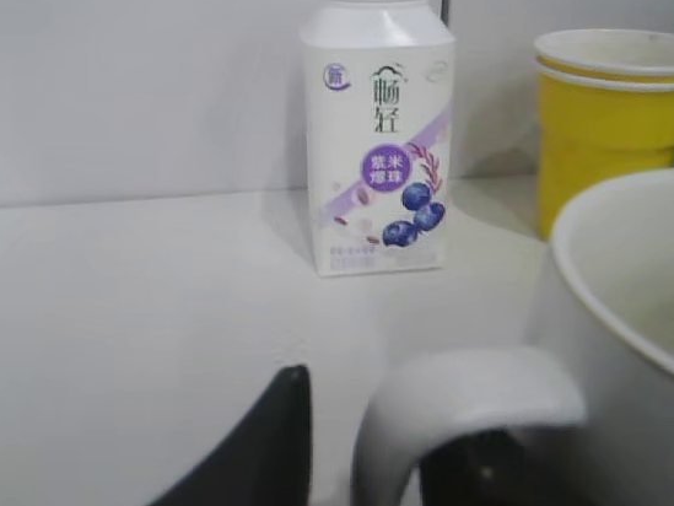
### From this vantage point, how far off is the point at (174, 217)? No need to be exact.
About 30 centimeters from the camera.

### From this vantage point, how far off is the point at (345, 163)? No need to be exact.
About 22 centimeters from the camera.

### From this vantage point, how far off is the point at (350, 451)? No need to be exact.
About 17 centimeters from the camera.

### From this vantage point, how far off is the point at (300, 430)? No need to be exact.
About 10 centimeters from the camera.

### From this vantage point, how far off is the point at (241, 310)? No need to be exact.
About 23 centimeters from the camera.

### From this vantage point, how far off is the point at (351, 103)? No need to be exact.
About 21 centimeters from the camera.

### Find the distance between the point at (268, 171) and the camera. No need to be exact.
I'd say 32 centimeters.

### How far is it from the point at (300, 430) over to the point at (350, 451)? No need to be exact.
My estimate is 7 centimeters.

